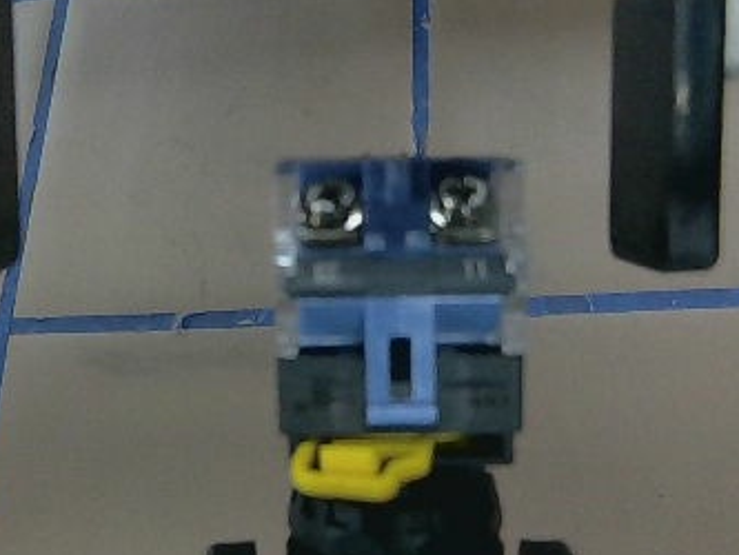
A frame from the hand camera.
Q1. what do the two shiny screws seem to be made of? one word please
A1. metal

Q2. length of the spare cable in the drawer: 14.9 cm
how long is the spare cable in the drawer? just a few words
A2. 14.9 cm long

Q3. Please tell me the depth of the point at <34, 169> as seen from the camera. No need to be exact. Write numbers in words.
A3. sixty-one centimetres

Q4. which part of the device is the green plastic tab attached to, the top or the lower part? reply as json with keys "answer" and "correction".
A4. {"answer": "lower part", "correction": "the tab is yellow, not green"}

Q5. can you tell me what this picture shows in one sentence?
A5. a blurry close-up of what looks like an electrical switch part, with a blue and dark grey body, two metal screws and a yellow tab, above a brownish surface marked with blue lines.

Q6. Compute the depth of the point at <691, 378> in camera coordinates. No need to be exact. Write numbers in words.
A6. forty-nine centimetres

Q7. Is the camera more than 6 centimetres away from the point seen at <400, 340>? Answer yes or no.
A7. yes

